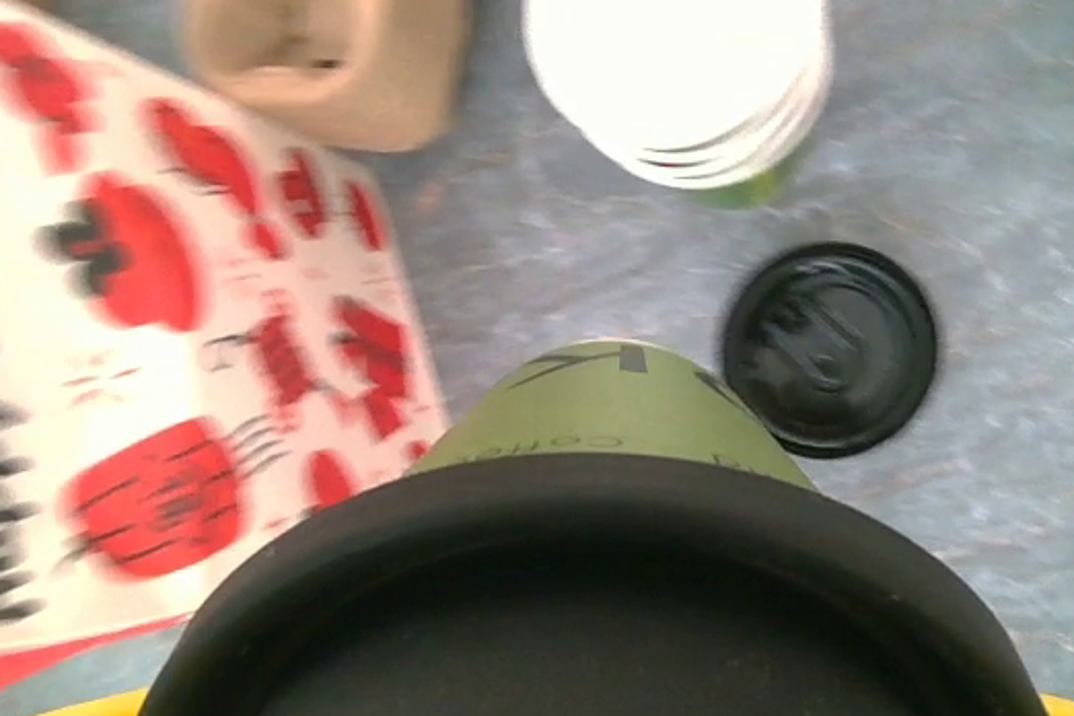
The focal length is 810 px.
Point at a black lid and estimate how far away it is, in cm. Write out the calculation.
Pixel: (830, 338)
Edge pixels: (763, 267), (904, 425)
Size in pixels = sqrt((904 - 763)**2 + (425 - 267)**2) = 212 px
Actual size ~ 8.7 cm
Distance from the camera = focal length * actual size / size in pixels = 810 * 8.7 / 212 = 33.2 cm
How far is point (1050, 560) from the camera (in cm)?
36.2
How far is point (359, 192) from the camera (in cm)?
43.7
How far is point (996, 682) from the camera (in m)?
0.064
